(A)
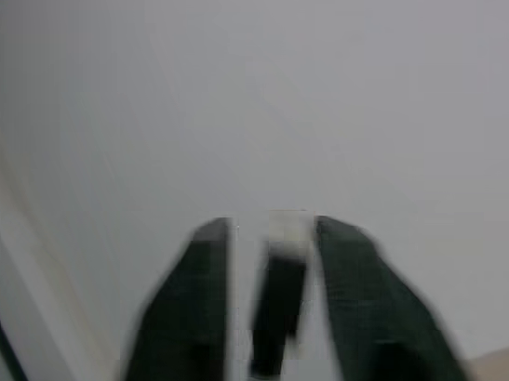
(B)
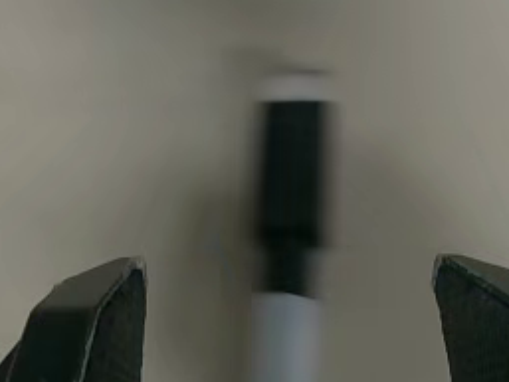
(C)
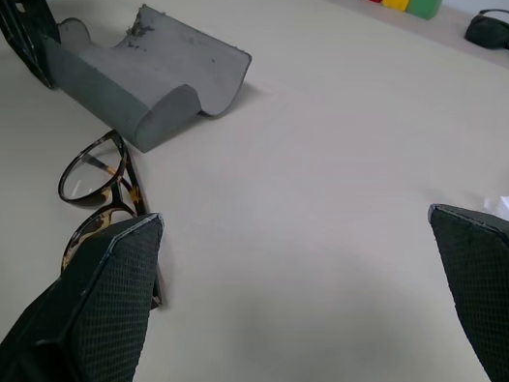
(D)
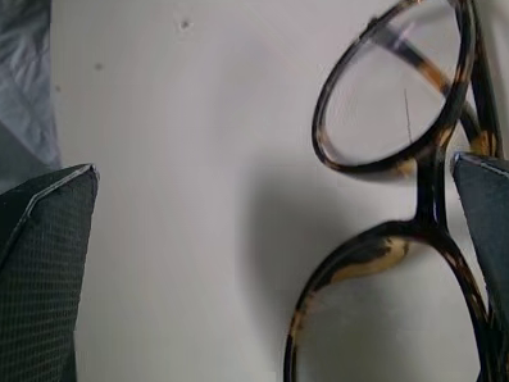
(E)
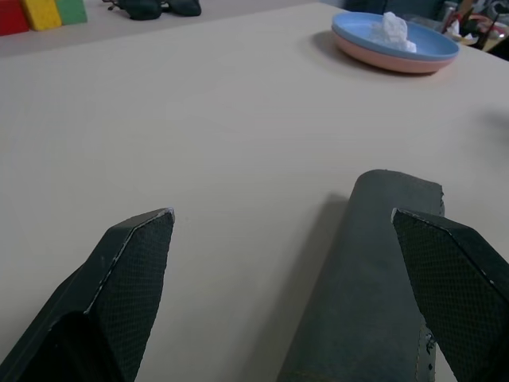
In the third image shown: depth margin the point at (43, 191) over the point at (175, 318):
51 mm
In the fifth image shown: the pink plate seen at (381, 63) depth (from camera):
417 mm
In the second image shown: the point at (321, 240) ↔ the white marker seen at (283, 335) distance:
17 mm
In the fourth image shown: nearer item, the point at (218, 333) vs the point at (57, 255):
the point at (57, 255)
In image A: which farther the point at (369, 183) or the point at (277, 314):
the point at (369, 183)
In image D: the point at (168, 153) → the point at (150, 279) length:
40 mm
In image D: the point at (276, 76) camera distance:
151 mm
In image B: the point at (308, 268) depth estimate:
125 mm
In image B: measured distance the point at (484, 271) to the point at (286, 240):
36 mm
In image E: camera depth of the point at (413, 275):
89 mm
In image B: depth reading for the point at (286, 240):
125 mm
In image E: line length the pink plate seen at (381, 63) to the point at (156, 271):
432 mm
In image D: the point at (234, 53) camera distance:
163 mm
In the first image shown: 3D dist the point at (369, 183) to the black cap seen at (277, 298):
500 mm
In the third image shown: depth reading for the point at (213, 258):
201 mm
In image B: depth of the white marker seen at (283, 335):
120 mm
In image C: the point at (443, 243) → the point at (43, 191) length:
216 mm
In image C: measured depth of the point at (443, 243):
93 mm
